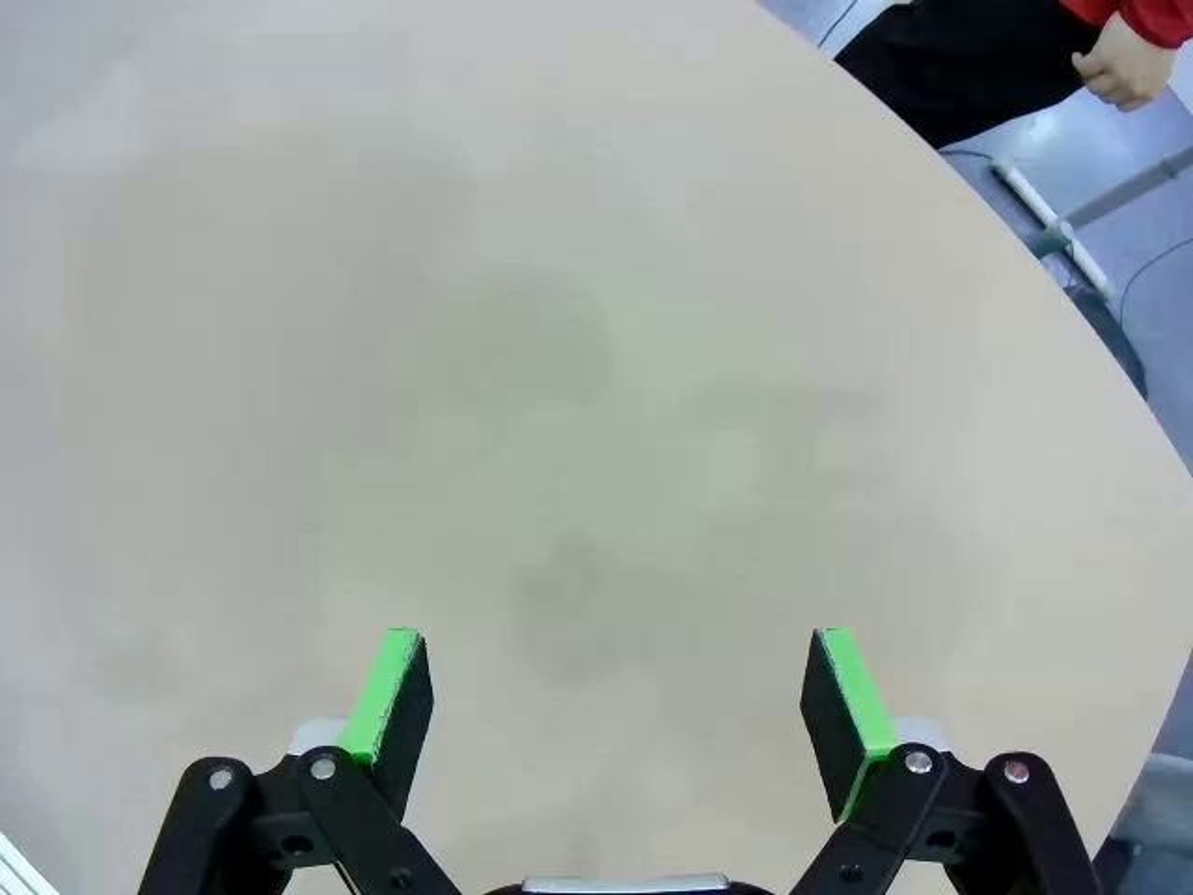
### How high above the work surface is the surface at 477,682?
Approximately 0.0 centimeters.

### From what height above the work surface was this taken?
Approximately 26.1 centimeters.

